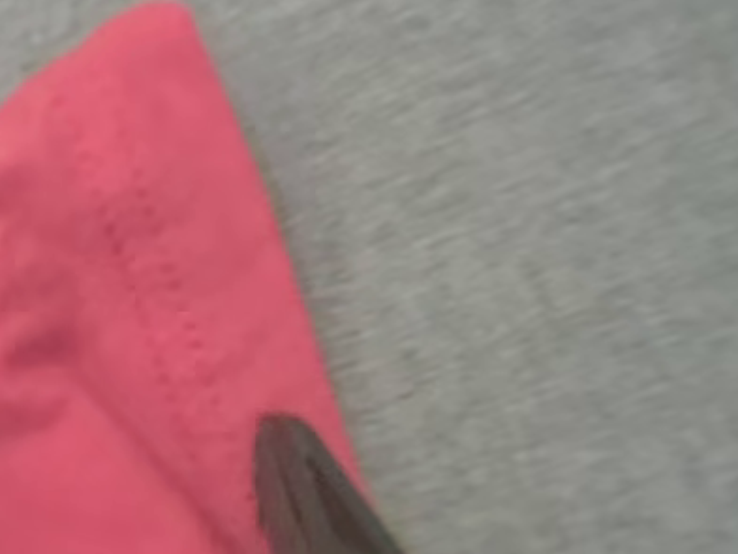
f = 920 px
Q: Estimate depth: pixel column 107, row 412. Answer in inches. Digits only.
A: 4.0
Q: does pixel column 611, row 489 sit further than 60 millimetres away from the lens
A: yes
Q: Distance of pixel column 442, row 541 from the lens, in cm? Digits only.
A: 11.0
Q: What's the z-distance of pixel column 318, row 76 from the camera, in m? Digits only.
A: 0.120
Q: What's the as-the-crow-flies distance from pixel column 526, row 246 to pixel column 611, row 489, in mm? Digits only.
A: 29
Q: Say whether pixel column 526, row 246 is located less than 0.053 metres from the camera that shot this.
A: no
